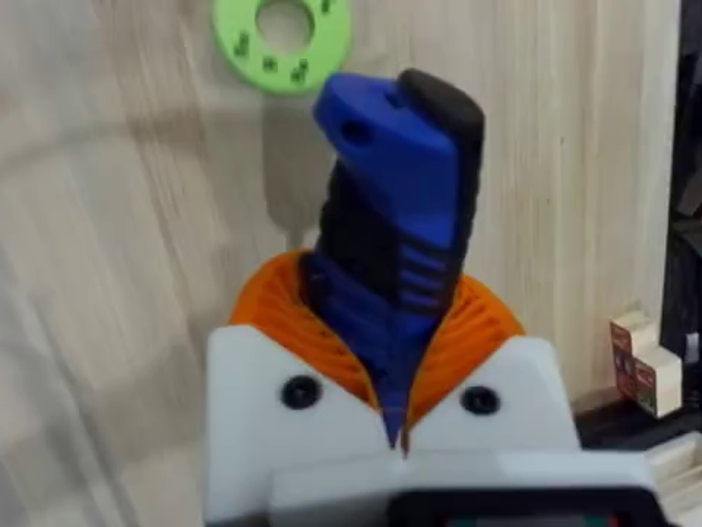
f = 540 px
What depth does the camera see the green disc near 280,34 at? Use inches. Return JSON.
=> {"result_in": 14.0}
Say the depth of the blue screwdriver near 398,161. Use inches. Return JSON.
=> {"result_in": 5.6}
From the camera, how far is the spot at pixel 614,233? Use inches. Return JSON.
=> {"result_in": 19.3}
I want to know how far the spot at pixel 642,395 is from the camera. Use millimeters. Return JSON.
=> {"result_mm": 515}
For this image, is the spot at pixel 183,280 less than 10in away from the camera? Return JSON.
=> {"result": false}
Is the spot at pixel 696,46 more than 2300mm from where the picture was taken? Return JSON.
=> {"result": false}
